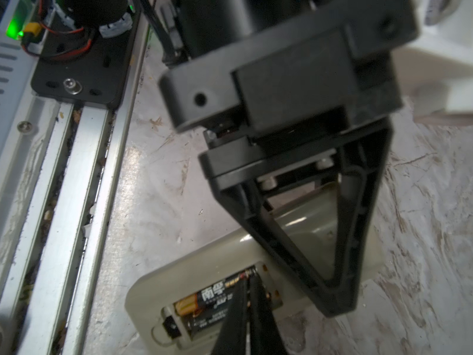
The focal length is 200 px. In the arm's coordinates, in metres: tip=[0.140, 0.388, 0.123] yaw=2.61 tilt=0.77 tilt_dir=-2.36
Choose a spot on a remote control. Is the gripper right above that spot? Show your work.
Remote control: pixel (215, 255)
Where the gripper would land: (246, 289)
Offset right in the image ≈ -0.014 m
Offset up in the image ≈ 0.014 m
Image right, in the arm's axes = (cos(yaw), sin(yaw)) = (cos(2.61), sin(2.61)) = (-0.862, 0.507)
Image up, in the arm's axes = (-sin(yaw), cos(yaw)) = (-0.507, -0.862)
Move = offset right * image right + offset up * image up = -0.014 * (-0.862, 0.507) + 0.014 * (-0.507, -0.862) = (0.005, -0.019) m
Goal = tip + move = (0.140, 0.388) + (0.005, -0.019) = (0.145, 0.369) m
Length of the move = sqrt(0.005^2 + (-0.019)^2) = 0.01965 m
Lined up (within 0.02 m)? 0.01965 < 0.02, so yes
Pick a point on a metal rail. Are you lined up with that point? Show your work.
Metal rail: pixel (61, 215)
Where the gripper would land: (246, 289)
Offset right in the image ≈ -0.138 m
Offset up in the image ≈ 0.039 m
Image right, in the arm's axes = (cos(yaw), sin(yaw)) = (cos(2.61), sin(2.61)) = (-0.862, 0.507)
Image up, in the arm's axes = (-sin(yaw), cos(yaw)) = (-0.507, -0.862)
Move = offset right * image right + offset up * image up = -0.138 * (-0.862, 0.507) + 0.039 * (-0.507, -0.862) = (0.099, -0.104) m
Goal = tip + move = (0.140, 0.388) + (0.099, -0.104) = (0.239, 0.284) m
Length of the move = sqrt(0.099^2 + (-0.104)^2) = 0.144 m
Lined up (within 0.02 m)? 0.144 >= 0.02, so no
